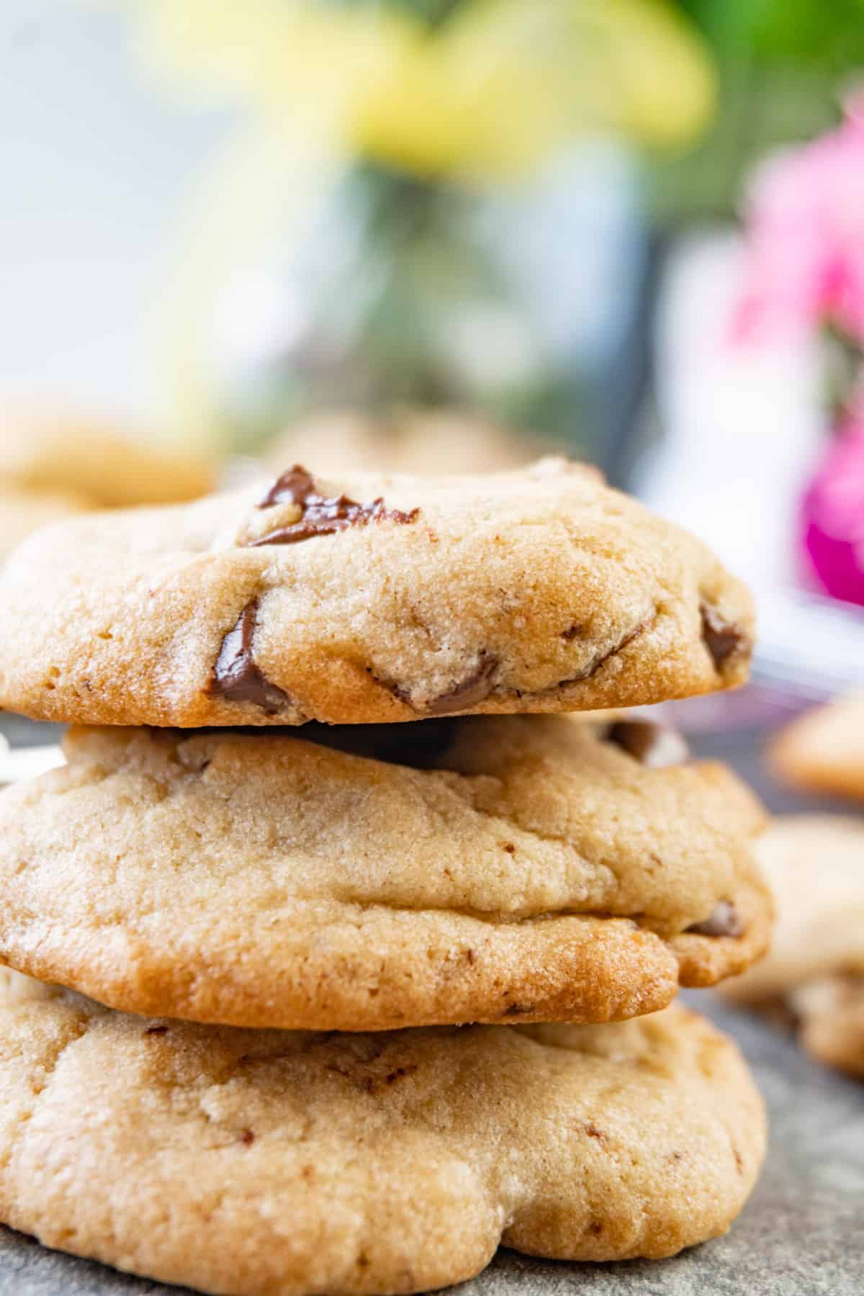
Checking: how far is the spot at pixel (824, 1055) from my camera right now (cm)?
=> 29.8
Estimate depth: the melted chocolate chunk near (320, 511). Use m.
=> 0.230
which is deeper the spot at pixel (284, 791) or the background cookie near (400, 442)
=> background cookie near (400, 442)
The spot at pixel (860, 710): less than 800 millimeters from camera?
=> yes
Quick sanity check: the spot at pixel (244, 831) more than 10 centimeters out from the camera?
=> yes
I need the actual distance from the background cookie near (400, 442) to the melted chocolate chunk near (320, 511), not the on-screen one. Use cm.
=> 24.5
